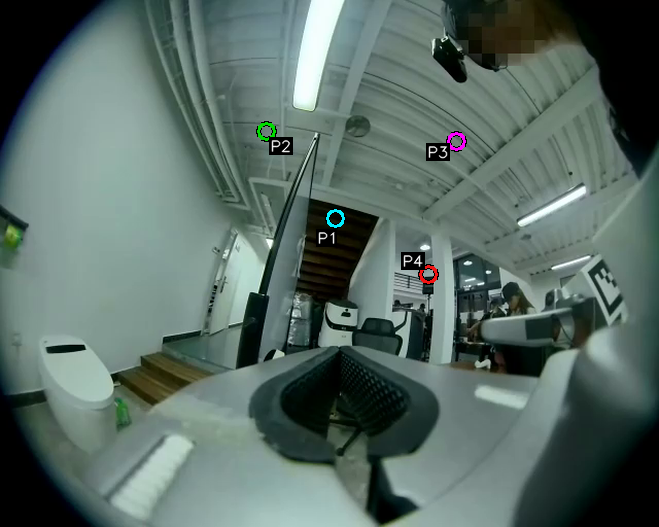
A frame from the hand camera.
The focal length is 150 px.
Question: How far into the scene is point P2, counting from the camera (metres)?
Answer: 1.35 m.

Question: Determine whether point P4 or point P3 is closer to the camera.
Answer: Point P3.

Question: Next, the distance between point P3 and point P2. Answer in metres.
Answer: They're about 2.05 m apart.

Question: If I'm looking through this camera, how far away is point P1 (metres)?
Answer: Its depth is about 2.53 m.

